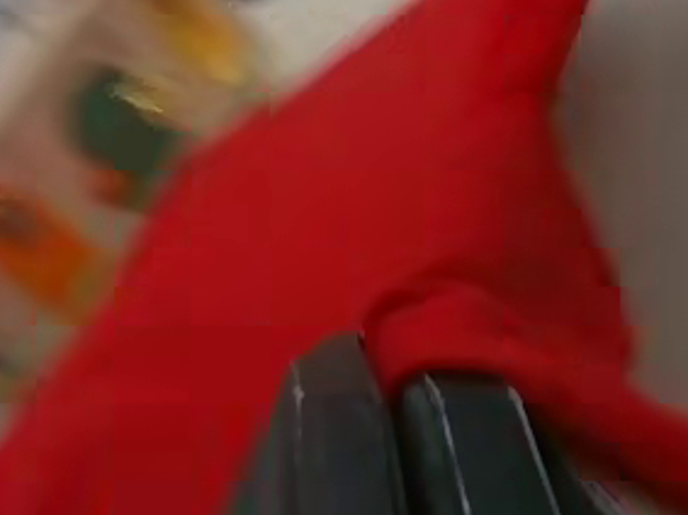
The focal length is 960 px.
<question>depth from camera for the spot at pixel (x=295, y=496)
Reply in plain English.</question>
<answer>Around 2.6 inches.</answer>
<question>Could you estimate how far the spot at pixel (x=584, y=217) is from the camera? Reply in plain English.</question>
<answer>Roughly 7.9 inches.</answer>
<question>For this photo, is the spot at pixel (x=302, y=504) or the spot at pixel (x=309, y=363) closer to the camera? Reply in plain English.</question>
<answer>The spot at pixel (x=302, y=504), by the look of it.</answer>
<question>Can you tell me whether the spot at pixel (x=404, y=319) or the spot at pixel (x=378, y=474) is closer to the camera? Reply in plain English.</question>
<answer>The spot at pixel (x=378, y=474) is closer.</answer>
<question>Is it more than 6 inches from the camera to the spot at pixel (x=550, y=402)?</question>
<answer>No</answer>
